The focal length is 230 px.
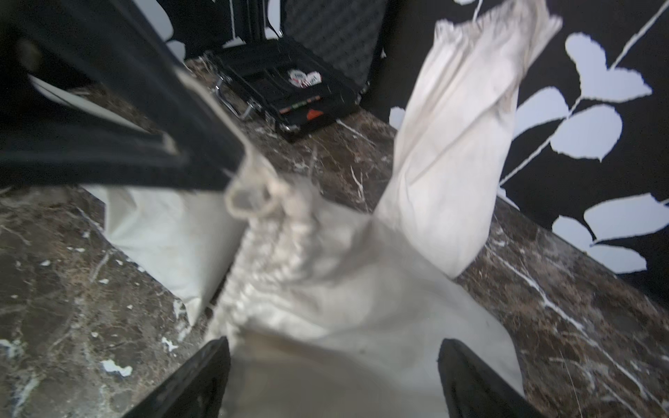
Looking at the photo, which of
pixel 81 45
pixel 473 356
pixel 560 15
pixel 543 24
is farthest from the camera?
pixel 560 15

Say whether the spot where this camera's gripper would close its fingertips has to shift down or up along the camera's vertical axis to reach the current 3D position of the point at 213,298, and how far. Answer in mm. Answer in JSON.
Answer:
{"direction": "down", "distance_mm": 41}

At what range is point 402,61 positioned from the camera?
48.8cm

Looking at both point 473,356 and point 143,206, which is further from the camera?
point 143,206

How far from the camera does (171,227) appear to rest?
0.711 feet

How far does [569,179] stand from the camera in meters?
0.410

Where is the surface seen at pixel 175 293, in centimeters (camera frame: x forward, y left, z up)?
(23.3, 15.5, -7.3)

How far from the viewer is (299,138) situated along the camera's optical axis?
45.3 cm

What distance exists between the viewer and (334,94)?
537 millimetres

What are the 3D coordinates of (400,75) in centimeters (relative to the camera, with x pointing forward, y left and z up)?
(50.5, -15.0, 28.0)

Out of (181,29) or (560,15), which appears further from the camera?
(181,29)

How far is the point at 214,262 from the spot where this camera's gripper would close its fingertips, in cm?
19.2

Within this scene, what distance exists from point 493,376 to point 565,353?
0.385 m

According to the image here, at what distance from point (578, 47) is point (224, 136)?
19.75 inches

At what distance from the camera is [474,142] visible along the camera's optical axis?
227 millimetres

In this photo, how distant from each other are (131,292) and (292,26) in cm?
61.8

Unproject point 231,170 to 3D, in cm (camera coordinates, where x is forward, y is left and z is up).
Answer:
(6.9, 3.0, 1.2)

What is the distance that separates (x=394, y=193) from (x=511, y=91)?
12.4cm

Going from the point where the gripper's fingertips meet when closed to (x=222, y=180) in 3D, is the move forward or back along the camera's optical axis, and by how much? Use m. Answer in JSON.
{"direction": "back", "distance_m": 0.025}

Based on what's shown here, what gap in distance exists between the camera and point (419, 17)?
1.408 feet

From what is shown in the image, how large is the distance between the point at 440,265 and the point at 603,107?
349 millimetres

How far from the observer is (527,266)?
1.260 ft

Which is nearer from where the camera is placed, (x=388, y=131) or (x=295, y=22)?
(x=388, y=131)

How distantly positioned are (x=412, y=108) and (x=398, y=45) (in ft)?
1.090

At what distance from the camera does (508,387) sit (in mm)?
67

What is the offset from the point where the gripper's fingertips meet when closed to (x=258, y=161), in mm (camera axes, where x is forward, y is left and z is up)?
(-23, 23, 66)

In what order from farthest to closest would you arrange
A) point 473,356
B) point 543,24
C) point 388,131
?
point 388,131
point 543,24
point 473,356
